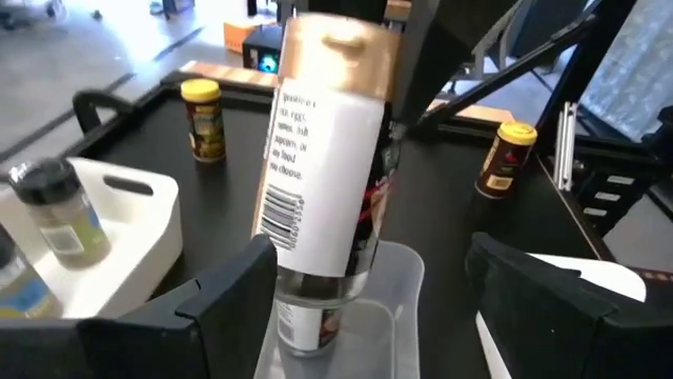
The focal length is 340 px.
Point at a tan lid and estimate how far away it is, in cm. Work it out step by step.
Position in the image: (340, 48)
Opposite edges: (284, 40), (393, 64)
Apparent span = √((393 - 284)² + (64 - 40)²) = 112 px
True span ≈ 4.2 cm
Depth = focal length × true span / apparent span = 340 × 4.2 / 112 = 12.8 cm
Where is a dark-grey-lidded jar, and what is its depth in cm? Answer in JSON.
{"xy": [45, 183], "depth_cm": 28.6}
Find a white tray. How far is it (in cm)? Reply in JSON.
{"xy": [127, 206], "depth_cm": 37.7}
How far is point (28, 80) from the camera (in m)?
2.542
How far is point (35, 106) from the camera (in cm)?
226.7
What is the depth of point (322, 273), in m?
0.134
